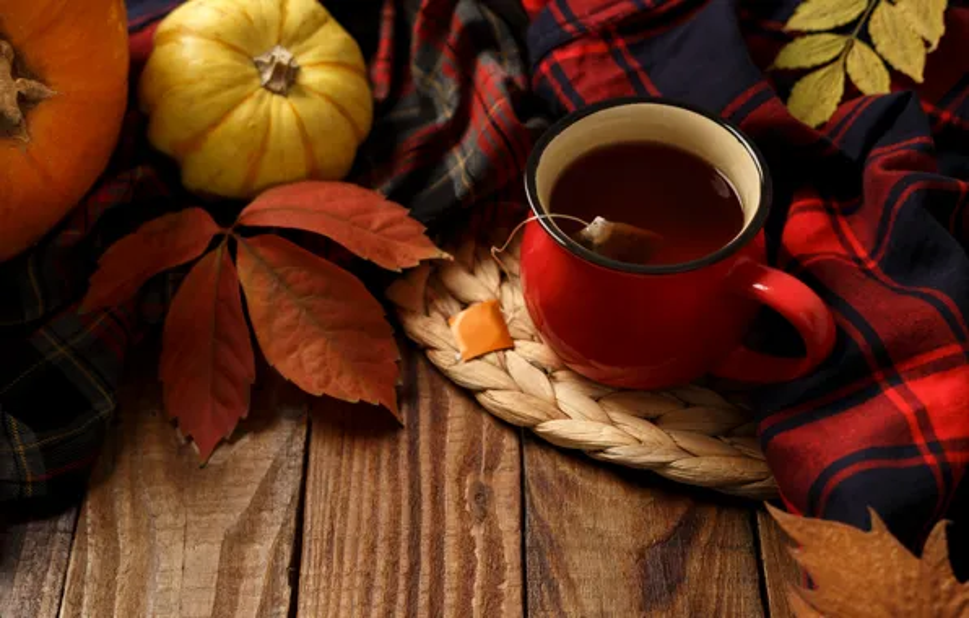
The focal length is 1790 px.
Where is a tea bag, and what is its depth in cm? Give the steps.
Location: (618, 241)
Opposite edges: (576, 233), (657, 248)
Apparent span = √((657 - 576)² + (248 - 233)²) = 82 px
Physical span ≈ 2.9 cm
Distance = focal length × physical span / apparent span = 1790 × 2.9 / 82 = 63.3 cm
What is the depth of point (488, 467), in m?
0.677
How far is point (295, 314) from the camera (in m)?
0.675
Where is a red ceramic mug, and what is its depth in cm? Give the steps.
Location: (662, 296)
Opposite edges: (542, 137), (769, 381)
Apparent span = √((769 - 542)² + (381 - 137)²) = 333 px
Physical span ≈ 12.0 cm
Distance = focal length × physical span / apparent span = 1790 × 12.0 / 333 = 64.5 cm
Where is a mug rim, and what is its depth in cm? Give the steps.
Location: (646, 269)
Opposite edges: (525, 174), (769, 207)
Apparent span = √((769 - 525)² + (207 - 174)²) = 246 px
Physical span ≈ 8.6 cm
Distance = focal length × physical span / apparent span = 1790 × 8.6 / 246 = 62.6 cm
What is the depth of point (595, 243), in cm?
63.5
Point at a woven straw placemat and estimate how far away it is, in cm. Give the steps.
Location: (573, 397)
Opposite edges: (394, 283), (774, 495)
Apparent span = √((774 - 394)² + (495 - 283)²) = 435 px
Physical span ≈ 16.5 cm
Distance = focal length × physical span / apparent span = 1790 × 16.5 / 435 = 67.9 cm
